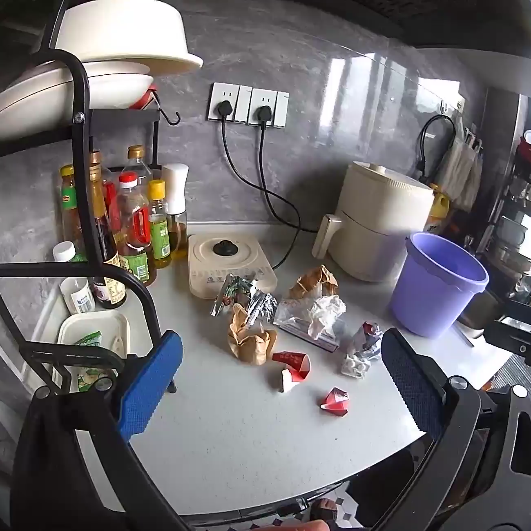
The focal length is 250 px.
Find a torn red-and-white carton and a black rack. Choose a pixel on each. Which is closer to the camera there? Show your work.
Torn red-and-white carton: at (297, 364), depth ≈ 34.3 cm
Black rack: at (88, 120), depth ≈ 10.9 cm
Comparison: 10.9 < 34.3
Answer: black rack
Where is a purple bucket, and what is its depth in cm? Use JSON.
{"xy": [440, 277], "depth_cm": 36.5}
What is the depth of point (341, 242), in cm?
59.7
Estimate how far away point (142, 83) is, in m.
0.161
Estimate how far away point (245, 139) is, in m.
0.524
